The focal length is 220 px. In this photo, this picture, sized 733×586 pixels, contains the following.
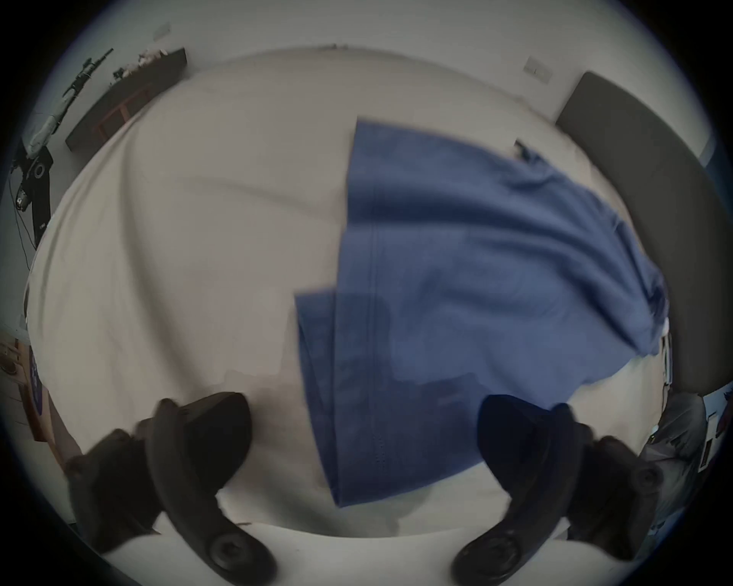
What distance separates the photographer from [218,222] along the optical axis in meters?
0.120

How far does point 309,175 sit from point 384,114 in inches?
5.99

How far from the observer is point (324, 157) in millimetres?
150

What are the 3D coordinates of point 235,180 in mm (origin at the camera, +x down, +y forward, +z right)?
(-86, 131, -100)

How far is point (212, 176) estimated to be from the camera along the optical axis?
131 mm

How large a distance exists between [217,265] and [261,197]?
0.180 ft

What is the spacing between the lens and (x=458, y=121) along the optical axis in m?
0.226

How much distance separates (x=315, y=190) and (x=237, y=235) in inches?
2.38

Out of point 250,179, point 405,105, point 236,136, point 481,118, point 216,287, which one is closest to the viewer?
point 216,287

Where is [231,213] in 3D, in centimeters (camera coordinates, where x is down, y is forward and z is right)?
(-5.4, 12.3, -9.2)

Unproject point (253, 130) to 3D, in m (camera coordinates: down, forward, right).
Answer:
(-0.169, 0.162, -0.117)

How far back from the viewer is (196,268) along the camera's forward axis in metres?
0.111

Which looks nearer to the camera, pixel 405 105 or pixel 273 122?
pixel 273 122

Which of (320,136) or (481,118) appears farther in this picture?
(481,118)

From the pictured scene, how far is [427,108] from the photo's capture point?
22.9 cm

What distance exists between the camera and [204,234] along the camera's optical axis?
0.117m

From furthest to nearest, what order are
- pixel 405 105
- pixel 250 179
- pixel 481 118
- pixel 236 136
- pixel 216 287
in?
pixel 481 118
pixel 405 105
pixel 236 136
pixel 250 179
pixel 216 287

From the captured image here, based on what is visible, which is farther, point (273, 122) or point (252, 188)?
point (273, 122)

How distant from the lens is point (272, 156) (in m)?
0.145

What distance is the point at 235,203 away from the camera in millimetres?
125

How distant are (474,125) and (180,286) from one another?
0.396 m

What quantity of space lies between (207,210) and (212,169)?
0.053 m

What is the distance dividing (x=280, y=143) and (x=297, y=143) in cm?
1.6
